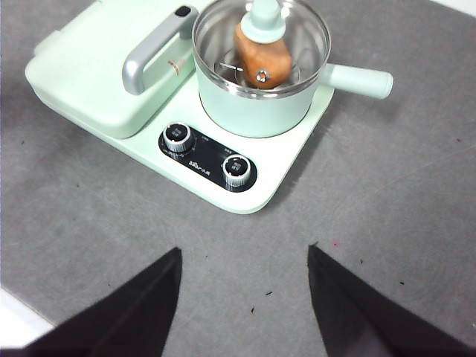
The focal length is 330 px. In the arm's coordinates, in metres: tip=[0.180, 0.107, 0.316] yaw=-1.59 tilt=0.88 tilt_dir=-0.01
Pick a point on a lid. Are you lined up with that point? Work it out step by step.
Lid: at (297, 37)
Going straight down, the gripper lands at: (245, 329)
Gap right in the picture ≈ 0.064 m
Gap up in the picture ≈ 0.321 m
Picture right, in the arm's axes = (cos(yaw), sin(yaw)) = (cos(-1.59), sin(-1.59)) = (-0.019, -1.000)
Picture up, in the arm's axes = (-sin(yaw), cos(yaw)) = (1.000, -0.019)
Move = gap right · picture right + gap up · picture up = 0.064 · (-0.019, -1.000) + 0.321 · (1.000, -0.019) = (0.320, -0.070) m
Goal = tip + move = (0.180, 0.107) + (0.320, -0.070) = (0.500, 0.037) m
Distance to move = √(0.320² + (-0.070)²) = 0.328 m
Lined up (within 0.02 m)? 0.328 ≥ 0.02, so no
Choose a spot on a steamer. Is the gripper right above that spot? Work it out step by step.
Steamer: at (256, 112)
Going straight down, the gripper lands at: (245, 329)
Gap right in the picture ≈ 0.011 m
Gap up in the picture ≈ 0.213 m
Picture right, in the arm's axes = (cos(yaw), sin(yaw)) = (cos(-1.59), sin(-1.59)) = (-0.019, -1.000)
Picture up, in the arm's axes = (-sin(yaw), cos(yaw)) = (1.000, -0.019)
Move = gap right · picture right + gap up · picture up = 0.011 · (-0.019, -1.000) + 0.213 · (1.000, -0.019) = (0.213, -0.015) m
Goal = tip + move = (0.180, 0.107) + (0.213, -0.015) = (0.393, 0.092) m
Distance to move = √(0.213² + (-0.015)²) = 0.214 m
Lined up (within 0.02 m)? 0.214 ≥ 0.02, so no
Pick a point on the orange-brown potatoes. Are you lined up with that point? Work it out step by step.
Orange-brown potatoes: at (262, 58)
Going straight down, the gripper lands at: (245, 329)
Gap right in the picture ≈ 0.019 m
Gap up in the picture ≈ 0.269 m
Picture right, in the arm's axes = (cos(yaw), sin(yaw)) = (cos(-1.59), sin(-1.59)) = (-0.019, -1.000)
Picture up, in the arm's axes = (-sin(yaw), cos(yaw)) = (1.000, -0.019)
Move = gap right · picture right + gap up · picture up = 0.019 · (-0.019, -1.000) + 0.269 · (1.000, -0.019) = (0.269, -0.024) m
Goal = tip + move = (0.180, 0.107) + (0.269, -0.024) = (0.449, 0.083) m
Distance to move = √(0.269² + (-0.024)²) = 0.270 m
Lined up (within 0.02 m)? 0.270 ≥ 0.02, so no
